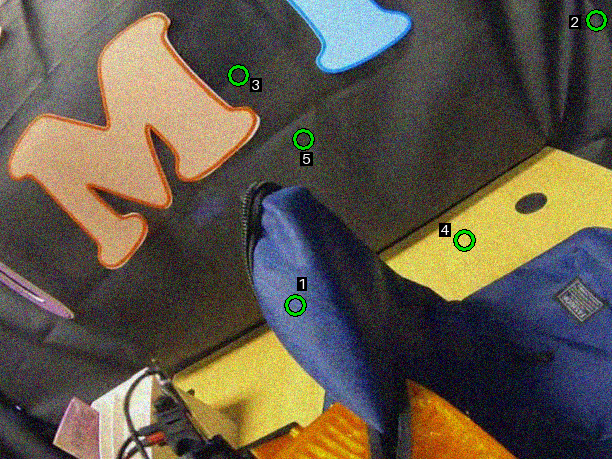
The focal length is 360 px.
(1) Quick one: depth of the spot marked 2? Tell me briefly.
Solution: It's 349 millimeters away.
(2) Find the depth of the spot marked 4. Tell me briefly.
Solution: Estimated at 481 millimeters.
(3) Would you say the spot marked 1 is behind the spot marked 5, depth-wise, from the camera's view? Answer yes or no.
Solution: no
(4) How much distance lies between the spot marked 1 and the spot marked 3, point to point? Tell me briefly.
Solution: ~443 millimeters
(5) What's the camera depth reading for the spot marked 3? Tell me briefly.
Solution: Approximately 451 millimeters.
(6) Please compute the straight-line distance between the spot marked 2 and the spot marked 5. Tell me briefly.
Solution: Close to 593 millimeters.
